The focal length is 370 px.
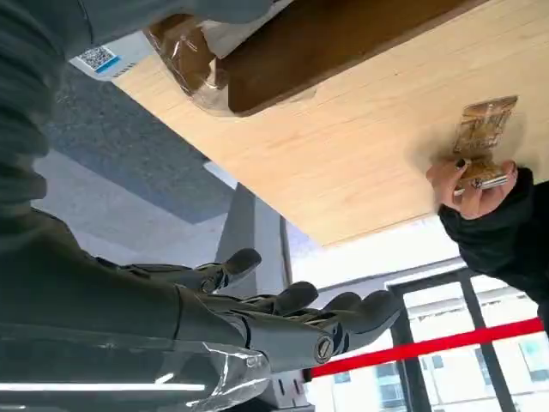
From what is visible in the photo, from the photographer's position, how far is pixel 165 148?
151.2 centimetres

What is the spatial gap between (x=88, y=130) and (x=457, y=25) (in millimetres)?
1386

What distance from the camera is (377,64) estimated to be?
308 millimetres

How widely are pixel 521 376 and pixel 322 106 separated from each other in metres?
3.422

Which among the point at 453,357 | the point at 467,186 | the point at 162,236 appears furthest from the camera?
the point at 453,357

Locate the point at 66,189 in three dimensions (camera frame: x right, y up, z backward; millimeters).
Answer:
(-928, 75, -1712)

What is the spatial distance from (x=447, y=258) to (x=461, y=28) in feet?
10.134

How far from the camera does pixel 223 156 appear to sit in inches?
15.66

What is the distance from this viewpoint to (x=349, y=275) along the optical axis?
315.1 cm

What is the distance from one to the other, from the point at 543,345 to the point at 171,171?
10.203 ft

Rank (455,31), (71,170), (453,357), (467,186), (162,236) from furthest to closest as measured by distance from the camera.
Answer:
1. (453,357)
2. (162,236)
3. (71,170)
4. (467,186)
5. (455,31)

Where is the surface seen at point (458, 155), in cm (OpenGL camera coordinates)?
(22.7, 6.2, -44.3)

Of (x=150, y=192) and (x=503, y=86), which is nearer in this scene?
(x=503, y=86)

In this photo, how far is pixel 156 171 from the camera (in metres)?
1.649

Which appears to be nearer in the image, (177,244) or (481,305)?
(177,244)

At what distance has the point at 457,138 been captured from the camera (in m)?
0.409

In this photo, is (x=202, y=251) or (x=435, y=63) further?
(x=202, y=251)

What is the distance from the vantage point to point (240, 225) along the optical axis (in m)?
1.395

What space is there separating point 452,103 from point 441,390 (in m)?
3.366

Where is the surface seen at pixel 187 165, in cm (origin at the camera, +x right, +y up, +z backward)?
(-37.1, 17.5, -162.2)

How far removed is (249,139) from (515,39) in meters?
0.251

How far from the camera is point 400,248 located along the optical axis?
107.31 inches

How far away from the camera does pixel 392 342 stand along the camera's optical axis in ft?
11.165
